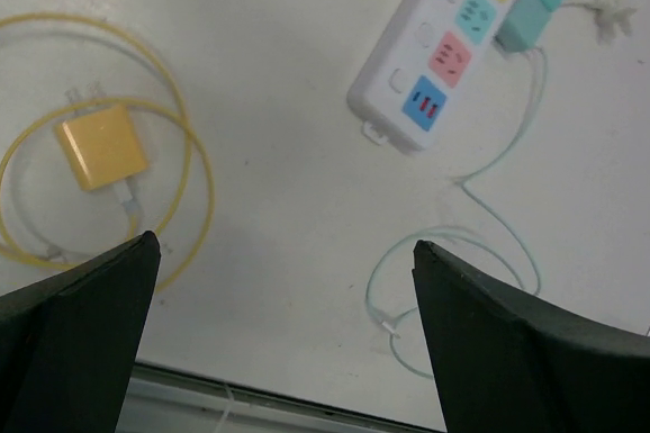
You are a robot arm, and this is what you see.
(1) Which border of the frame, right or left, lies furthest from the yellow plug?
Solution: right
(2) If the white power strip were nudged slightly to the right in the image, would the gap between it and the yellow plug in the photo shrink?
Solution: no
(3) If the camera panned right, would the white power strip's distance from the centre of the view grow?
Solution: no
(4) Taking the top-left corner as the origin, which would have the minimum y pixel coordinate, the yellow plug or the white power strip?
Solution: the white power strip
